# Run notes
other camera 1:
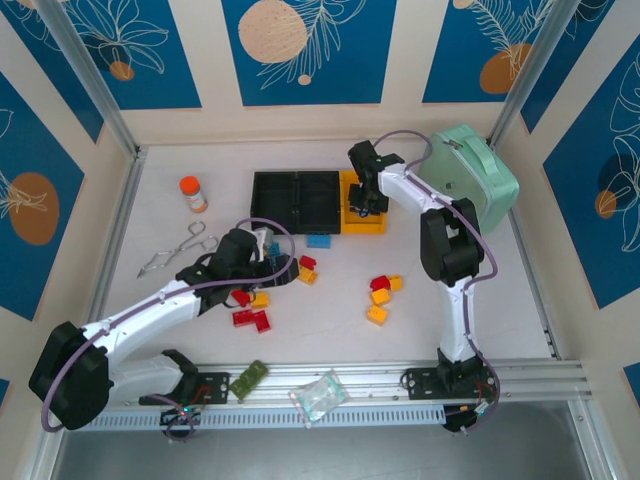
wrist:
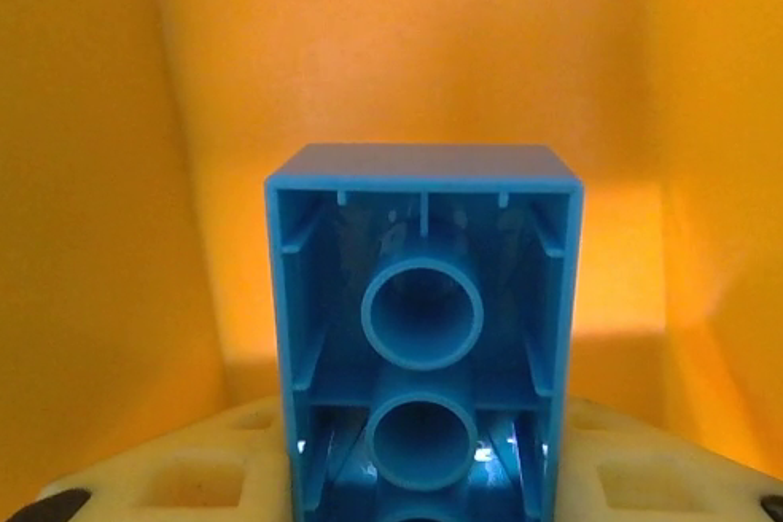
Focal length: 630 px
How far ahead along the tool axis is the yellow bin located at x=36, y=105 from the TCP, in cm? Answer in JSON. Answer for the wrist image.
{"estimate_cm": 1.4}

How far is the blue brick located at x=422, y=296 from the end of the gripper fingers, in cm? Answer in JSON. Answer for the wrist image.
{"estimate_cm": 2.4}

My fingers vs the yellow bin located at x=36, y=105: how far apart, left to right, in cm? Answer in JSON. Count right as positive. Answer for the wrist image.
{"right_cm": -5.4}

